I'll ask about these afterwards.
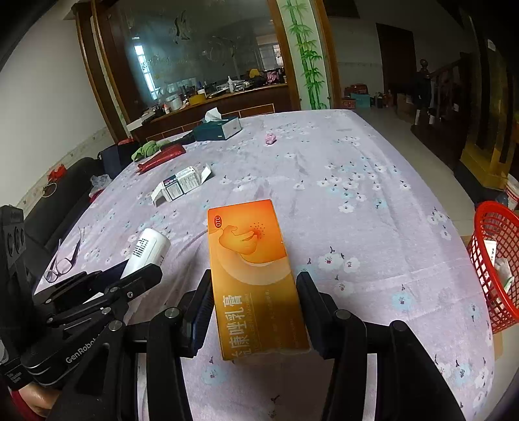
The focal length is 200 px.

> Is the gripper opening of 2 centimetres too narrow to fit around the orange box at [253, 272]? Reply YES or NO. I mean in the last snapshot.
YES.
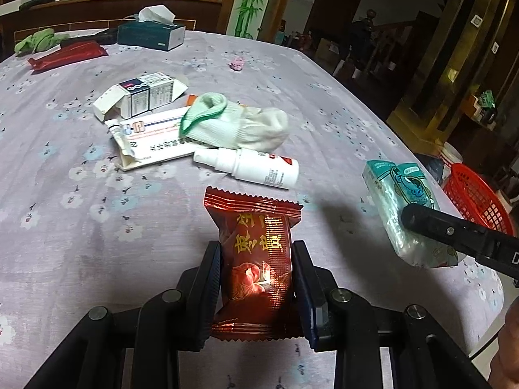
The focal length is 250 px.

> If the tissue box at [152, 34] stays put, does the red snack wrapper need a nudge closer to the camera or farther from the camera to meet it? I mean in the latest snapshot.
Farther.
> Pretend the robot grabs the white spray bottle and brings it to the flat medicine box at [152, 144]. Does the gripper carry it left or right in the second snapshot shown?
Left.
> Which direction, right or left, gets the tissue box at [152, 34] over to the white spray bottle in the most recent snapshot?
Right.
